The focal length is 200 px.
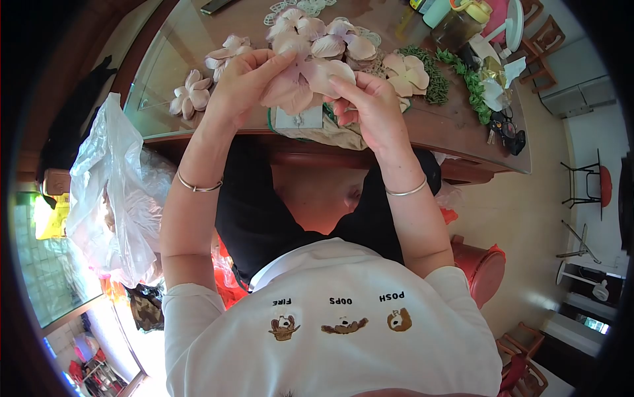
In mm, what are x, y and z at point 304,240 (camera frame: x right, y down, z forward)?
(-52, 90, 491)

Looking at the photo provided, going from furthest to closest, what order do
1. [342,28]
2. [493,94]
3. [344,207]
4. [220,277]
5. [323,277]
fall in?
[344,207] → [220,277] → [493,94] → [342,28] → [323,277]

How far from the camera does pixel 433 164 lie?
0.380 meters

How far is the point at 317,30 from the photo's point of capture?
11.19 inches

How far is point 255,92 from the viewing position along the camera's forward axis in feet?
0.603

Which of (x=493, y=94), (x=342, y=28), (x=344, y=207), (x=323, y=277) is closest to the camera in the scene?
(x=323, y=277)

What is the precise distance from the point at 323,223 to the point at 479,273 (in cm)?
65.7

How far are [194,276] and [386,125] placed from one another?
12.05 inches

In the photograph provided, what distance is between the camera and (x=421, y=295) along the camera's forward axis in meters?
0.194

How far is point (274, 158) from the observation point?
0.636m

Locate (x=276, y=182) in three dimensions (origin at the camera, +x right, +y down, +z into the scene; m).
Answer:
(-0.201, -0.087, 0.822)

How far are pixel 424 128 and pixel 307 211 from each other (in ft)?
1.874

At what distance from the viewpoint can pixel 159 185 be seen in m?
0.292

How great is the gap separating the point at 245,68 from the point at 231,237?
1.051 feet

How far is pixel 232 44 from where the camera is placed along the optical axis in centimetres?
26.2

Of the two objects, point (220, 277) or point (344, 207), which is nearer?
point (220, 277)

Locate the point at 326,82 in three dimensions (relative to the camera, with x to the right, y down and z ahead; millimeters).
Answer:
(1, -145, 213)

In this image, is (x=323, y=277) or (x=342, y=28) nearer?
(x=323, y=277)

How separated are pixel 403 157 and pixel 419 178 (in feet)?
0.133

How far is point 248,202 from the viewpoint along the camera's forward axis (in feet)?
1.236

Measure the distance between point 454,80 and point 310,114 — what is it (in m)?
0.398

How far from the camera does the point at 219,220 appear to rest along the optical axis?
0.379 metres

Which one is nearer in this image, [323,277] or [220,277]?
[323,277]
